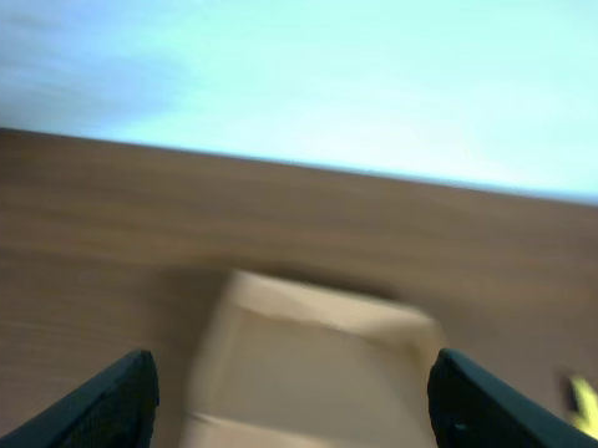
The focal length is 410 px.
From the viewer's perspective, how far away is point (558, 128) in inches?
16.06

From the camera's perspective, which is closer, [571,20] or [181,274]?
[571,20]

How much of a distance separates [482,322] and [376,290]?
0.12 m

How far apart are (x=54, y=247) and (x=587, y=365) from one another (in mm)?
602

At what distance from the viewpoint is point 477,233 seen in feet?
1.62

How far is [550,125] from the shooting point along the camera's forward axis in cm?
40.3

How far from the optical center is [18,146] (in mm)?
488

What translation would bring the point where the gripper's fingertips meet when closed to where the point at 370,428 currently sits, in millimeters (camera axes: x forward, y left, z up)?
(235, -59, -134)

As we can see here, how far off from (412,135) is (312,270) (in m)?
0.19

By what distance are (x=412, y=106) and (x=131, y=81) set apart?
27.8 cm

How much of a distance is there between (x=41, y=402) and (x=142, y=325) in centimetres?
11.1

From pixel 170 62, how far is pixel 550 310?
48.6 cm

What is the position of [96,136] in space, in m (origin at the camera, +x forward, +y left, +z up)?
(0.495, 0.248, 0.108)

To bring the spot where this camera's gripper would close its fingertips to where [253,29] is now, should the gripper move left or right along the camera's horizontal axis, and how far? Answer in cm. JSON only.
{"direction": "left", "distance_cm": 3.7}

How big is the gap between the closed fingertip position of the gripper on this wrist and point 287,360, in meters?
0.34

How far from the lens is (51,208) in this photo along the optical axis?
460 mm

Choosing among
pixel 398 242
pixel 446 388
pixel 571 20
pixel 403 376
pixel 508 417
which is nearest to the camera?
pixel 508 417

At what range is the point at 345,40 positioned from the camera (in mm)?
330

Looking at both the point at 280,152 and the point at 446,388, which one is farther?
the point at 280,152

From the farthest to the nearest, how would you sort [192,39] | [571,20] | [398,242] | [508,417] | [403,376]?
[398,242] → [403,376] → [192,39] → [571,20] → [508,417]

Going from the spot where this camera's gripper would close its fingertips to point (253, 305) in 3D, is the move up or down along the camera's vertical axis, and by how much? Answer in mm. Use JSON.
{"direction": "down", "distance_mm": 52}

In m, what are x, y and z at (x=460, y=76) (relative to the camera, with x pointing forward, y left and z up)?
(0.354, -0.142, 0.130)

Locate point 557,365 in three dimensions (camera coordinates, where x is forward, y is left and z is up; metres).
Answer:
(0.437, -0.283, -0.155)

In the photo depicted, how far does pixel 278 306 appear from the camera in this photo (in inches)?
16.63

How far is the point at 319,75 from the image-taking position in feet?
1.21

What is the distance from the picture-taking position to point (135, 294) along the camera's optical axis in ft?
1.41

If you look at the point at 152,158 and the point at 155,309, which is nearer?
the point at 155,309
